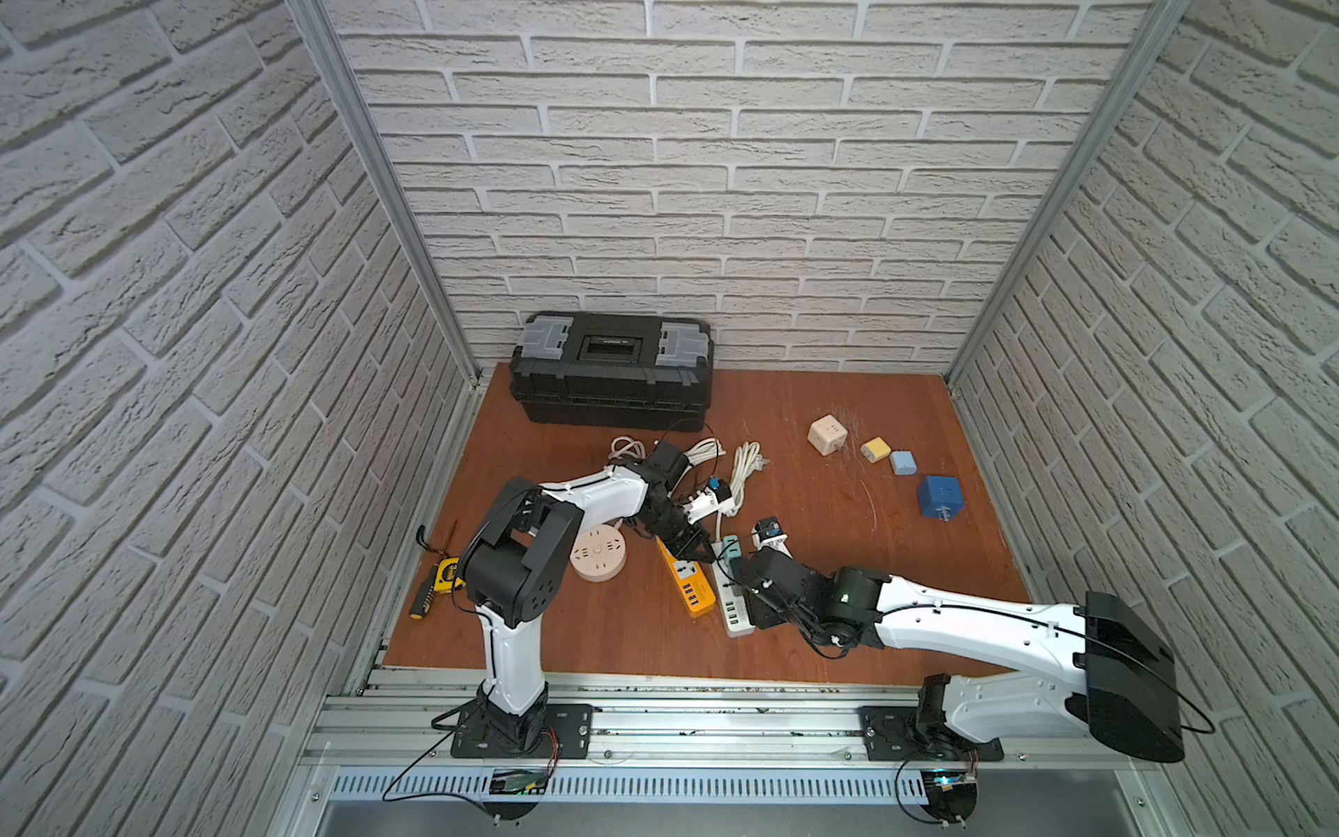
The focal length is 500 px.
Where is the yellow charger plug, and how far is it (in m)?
(874, 450), 1.073 m
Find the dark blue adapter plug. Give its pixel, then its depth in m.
(940, 498), 0.963 m
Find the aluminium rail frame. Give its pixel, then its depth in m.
(677, 752), 0.747 m
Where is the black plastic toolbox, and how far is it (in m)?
(606, 372), 0.998 m
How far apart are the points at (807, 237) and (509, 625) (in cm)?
85.8
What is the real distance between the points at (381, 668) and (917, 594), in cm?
83.9
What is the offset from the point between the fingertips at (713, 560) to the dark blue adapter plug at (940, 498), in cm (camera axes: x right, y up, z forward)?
43.6, 10.0, 6.9
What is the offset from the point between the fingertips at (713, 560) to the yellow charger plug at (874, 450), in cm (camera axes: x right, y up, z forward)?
35.1, 18.4, 17.9
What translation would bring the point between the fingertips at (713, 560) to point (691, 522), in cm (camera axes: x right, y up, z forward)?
-4.0, 7.9, -5.6
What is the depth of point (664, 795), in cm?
71.4
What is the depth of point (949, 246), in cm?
101.0
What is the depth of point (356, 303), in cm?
83.9
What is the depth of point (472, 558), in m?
0.526
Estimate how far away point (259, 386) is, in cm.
64.1
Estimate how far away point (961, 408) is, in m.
1.239
